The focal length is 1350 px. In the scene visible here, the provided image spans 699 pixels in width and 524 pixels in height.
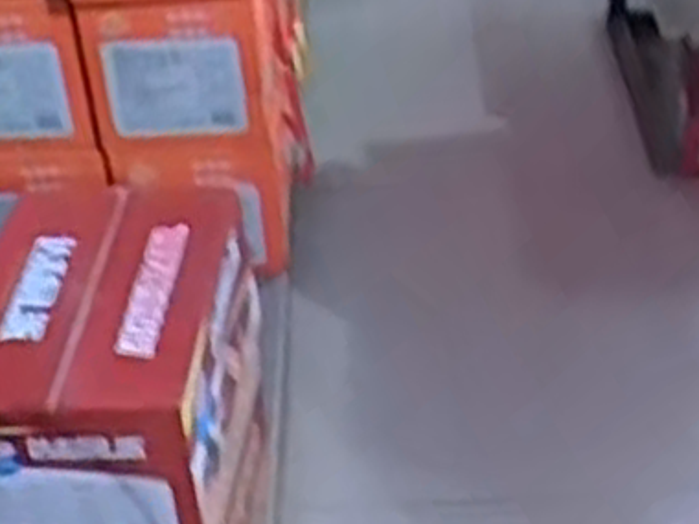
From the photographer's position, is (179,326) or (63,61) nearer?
(179,326)

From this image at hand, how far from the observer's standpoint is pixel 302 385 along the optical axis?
2.152 metres

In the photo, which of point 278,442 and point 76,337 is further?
point 278,442

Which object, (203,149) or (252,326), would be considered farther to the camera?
(203,149)

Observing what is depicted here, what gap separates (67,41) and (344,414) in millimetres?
694

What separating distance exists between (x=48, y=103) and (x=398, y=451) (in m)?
0.752

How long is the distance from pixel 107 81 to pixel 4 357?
2.460 feet

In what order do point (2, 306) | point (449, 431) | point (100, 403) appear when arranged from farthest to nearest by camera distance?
point (449, 431), point (2, 306), point (100, 403)

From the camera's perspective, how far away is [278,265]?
2.242 meters

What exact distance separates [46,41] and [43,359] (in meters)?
0.766

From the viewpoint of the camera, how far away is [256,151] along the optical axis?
214.3 cm

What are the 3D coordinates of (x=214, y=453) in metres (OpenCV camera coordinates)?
(-0.147, 0.208, 1.471)

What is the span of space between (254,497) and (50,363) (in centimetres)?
43.7

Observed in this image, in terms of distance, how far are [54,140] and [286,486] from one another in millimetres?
645

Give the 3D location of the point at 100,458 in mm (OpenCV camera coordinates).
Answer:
(-250, 198, 1358)

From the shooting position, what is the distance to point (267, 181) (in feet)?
7.154

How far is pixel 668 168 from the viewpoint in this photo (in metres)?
2.842

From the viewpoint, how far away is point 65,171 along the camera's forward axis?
84.25 inches

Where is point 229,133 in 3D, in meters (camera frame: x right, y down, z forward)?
(-0.189, -0.202, 2.132)

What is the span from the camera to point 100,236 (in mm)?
1592

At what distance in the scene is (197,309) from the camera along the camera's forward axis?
4.869ft

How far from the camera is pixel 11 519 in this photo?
4.706 ft

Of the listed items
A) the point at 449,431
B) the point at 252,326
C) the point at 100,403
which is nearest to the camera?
the point at 100,403
